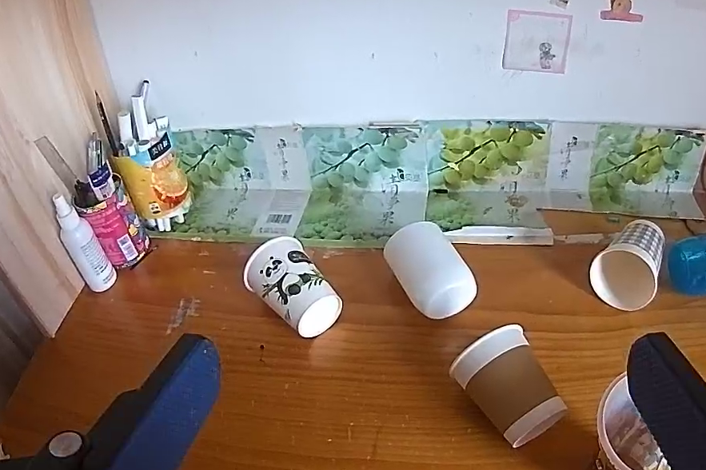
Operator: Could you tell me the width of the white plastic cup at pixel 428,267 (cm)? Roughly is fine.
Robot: roughly 6 cm
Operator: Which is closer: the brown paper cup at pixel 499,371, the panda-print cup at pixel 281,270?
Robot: the brown paper cup
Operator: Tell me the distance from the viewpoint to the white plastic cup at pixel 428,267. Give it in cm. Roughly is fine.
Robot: roughly 47 cm
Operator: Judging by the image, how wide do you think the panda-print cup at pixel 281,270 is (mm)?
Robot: roughly 59 mm
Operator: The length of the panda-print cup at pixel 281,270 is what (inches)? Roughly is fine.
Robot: roughly 4 in
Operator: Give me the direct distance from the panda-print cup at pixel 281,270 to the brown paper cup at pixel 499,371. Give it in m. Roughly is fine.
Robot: roughly 0.22 m
